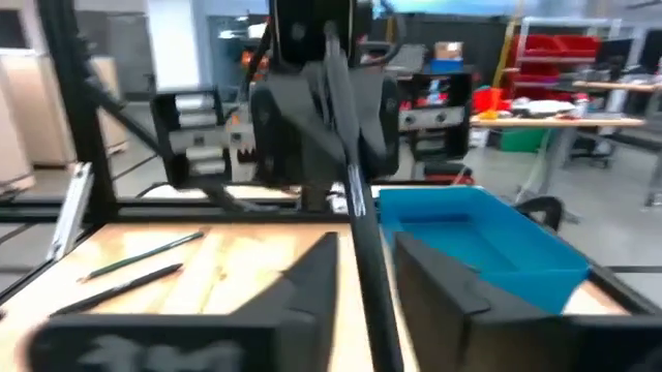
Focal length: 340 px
Give me the difference in range between point (588, 85) and point (148, 212), the first being farther.
2.73 metres
What is the distance between the camera and point (214, 29)?
4.78 metres
Say the depth of point (527, 344).
0.04 metres
does point (599, 284) exceed 0.2 metres in distance from the camera
Return a boolean.
True
Say the depth of point (477, 173).
3.39 metres
Please tell me the depth of point (597, 44) as seen from the camera.
3.59 metres
